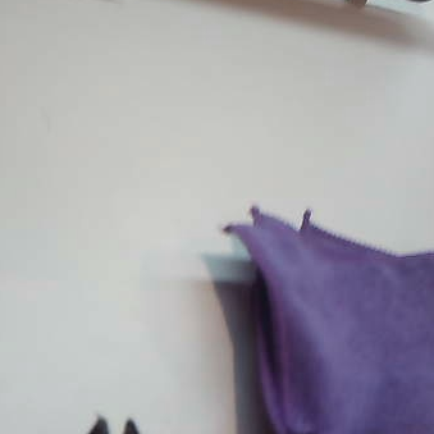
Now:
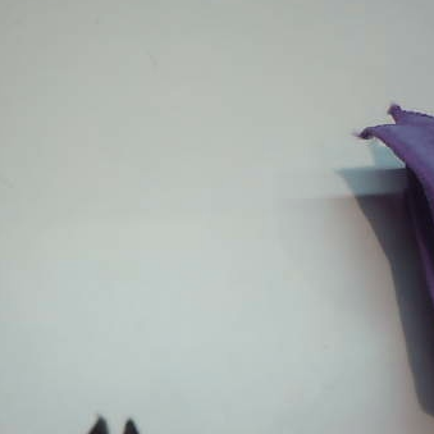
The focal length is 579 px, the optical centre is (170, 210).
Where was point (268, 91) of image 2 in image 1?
[149, 170]
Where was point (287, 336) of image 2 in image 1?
[135, 408]
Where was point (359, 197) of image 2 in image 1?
[215, 283]
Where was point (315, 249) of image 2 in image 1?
[171, 326]
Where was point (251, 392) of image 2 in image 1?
out of view
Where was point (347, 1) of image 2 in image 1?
[228, 99]
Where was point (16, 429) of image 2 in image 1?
out of view
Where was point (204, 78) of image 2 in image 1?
[92, 147]
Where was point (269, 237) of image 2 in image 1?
[132, 311]
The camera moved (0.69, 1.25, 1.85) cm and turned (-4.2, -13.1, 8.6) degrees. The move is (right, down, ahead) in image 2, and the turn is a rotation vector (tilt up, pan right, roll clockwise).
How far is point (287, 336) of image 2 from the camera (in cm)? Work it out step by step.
Same point in image 1: (135, 408)
Lens distortion: small
Without the rotation = (135, 408) rotated by (4.2, 13.1, -8.6) degrees = (294, 358)
Disparity in y = 358 − 336 = 22 px
Pixels from centre = 358 − 210 = 148 px
Depth = (focal length × move down − pixels from centre × move ahead) / disparity = (579 × 1.25 − 148 × 1.85) / 22 = (723.75 − 273.8) / 22 = 449.95 / 22 = 20.5 cm
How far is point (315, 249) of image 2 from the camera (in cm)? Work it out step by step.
Same point in image 1: (171, 326)
Lens distortion: small
Without the rotation = (171, 326) rotated by (4.2, 13.1, -8.6) degrees = (319, 274)
Disparity in y = 274 − 249 = 25 px
Pixels from centre = 274 − 210 = 64 px
Depth = (focal length × move down − pixels from centre × move ahead) / disparity = (579 × 1.25 − 64 × 1.85) / 25 = (723.75 − 118.4) / 25 = 605.35 / 25 = 24.2 cm
